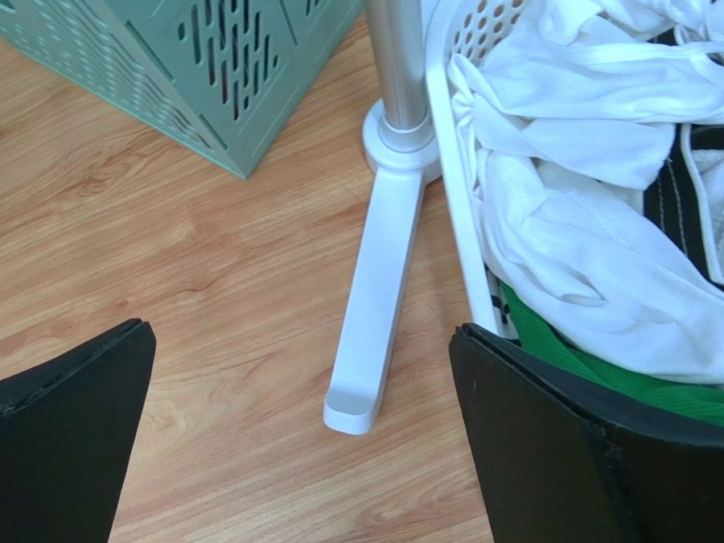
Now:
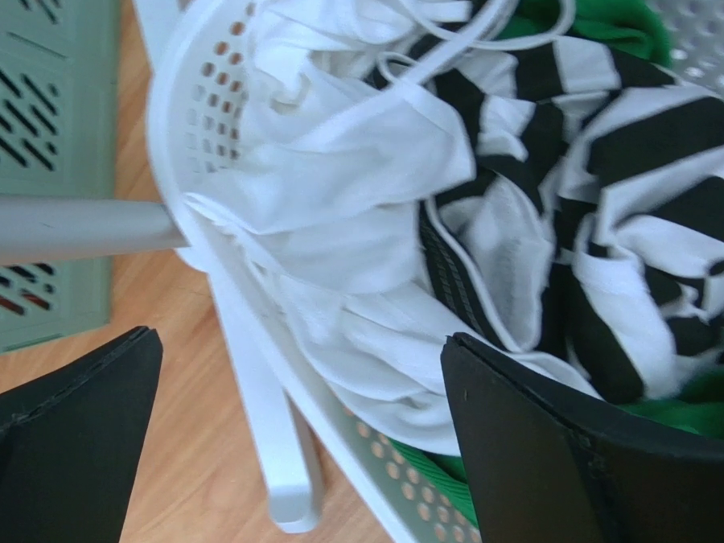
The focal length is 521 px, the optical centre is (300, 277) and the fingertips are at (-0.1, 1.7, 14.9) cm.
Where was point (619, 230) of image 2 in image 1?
out of view
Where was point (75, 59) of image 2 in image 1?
out of view
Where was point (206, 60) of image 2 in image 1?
out of view
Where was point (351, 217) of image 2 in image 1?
[613, 118]
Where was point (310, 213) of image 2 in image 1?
[572, 106]
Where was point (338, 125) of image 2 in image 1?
[627, 52]
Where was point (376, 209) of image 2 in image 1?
[635, 121]
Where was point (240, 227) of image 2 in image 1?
[489, 102]
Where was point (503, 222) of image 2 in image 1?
out of view
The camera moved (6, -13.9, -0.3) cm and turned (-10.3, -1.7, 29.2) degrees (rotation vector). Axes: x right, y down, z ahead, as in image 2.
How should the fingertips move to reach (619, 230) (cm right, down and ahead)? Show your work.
In image 1: out of view, so can't triangulate
Estimated depth ≈ 17.4 cm
Right of the camera = (x - centre x) × depth / focal length = (619 - 300) × 17.4 / 521 = 10.7 cm
Down from the camera = (y - centre y) × depth / focal length = (230 - 277) × 17.4 / 521 = -1.6 cm
Offset = (right, down, depth) - fingertips = (10.7, -1.6, 17.4) - (-0.1, 1.7, 14.9) = (10.8, -3.3, 2.5) cm
Between the fingers? no
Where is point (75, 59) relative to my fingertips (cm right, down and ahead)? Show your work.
In image 1: out of view, so can't triangulate
Estimated depth ≈ 29.9 cm
Right of the camera ≈ -13.1 cm
Down from the camera ≈ -12.7 cm
Offset = (right, down, depth) - fingertips = (-13.1, -12.7, 29.9) - (-0.1, 1.7, 14.9) = (-13.0, -14.4, 15.0) cm
Between the fingers? no
